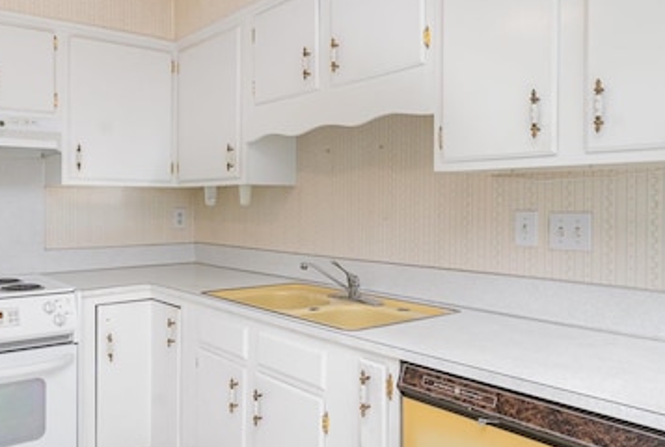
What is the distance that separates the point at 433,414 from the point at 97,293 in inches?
66.5

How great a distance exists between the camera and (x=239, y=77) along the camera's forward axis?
2733 millimetres

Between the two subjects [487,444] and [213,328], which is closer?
[487,444]

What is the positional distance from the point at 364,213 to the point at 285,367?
34.5 inches

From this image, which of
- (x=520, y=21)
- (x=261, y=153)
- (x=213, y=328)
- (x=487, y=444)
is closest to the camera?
(x=487, y=444)

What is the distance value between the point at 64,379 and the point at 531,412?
1972 mm

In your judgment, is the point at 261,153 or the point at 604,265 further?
the point at 261,153

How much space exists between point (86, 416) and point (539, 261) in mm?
2012

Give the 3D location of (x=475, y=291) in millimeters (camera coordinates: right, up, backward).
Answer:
(493, -245, -2142)

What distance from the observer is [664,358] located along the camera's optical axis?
1.55 meters

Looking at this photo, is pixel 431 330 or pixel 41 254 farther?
pixel 41 254

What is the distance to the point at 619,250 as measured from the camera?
5.98ft

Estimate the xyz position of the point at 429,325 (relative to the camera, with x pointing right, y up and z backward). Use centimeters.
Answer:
(29, -33, -189)

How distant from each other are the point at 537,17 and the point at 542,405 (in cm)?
102

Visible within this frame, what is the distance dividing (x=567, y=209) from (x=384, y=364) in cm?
79

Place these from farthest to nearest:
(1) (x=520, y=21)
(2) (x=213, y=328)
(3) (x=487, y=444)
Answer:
(2) (x=213, y=328)
(1) (x=520, y=21)
(3) (x=487, y=444)

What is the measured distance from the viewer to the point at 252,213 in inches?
125

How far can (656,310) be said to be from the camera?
68.7 inches

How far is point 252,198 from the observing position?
3.17 m

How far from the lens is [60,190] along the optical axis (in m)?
3.00

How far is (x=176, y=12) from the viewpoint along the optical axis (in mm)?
3322

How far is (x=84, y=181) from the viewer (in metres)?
2.83

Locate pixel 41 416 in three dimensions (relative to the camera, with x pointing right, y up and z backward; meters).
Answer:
(-1.28, -0.85, -2.33)
